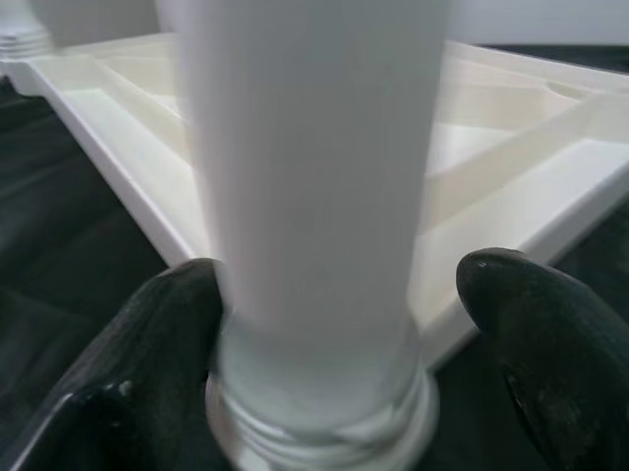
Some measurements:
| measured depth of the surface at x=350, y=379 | 0.073 m |
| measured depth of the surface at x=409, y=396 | 0.079 m |
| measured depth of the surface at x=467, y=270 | 0.088 m |
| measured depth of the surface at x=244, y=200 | 0.065 m |
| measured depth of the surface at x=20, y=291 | 0.174 m |
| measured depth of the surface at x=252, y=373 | 0.076 m |
